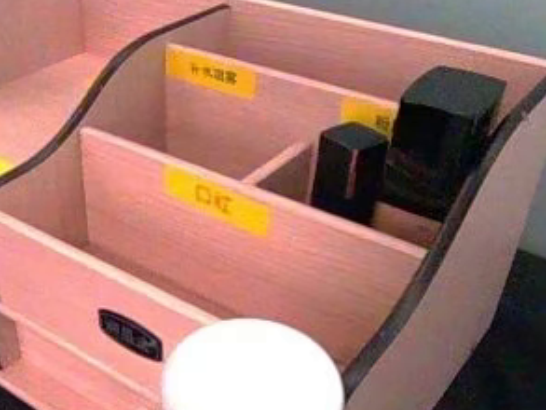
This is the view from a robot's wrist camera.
Estimate how far from the lens point (45,259) is. Use inches.

around 10.6 inches

Estimate how far from the lens point (105,299) is. Use inches.

around 10.1 inches

Estimate how far from the lens point (438,112) is. Use inches.

around 9.8 inches

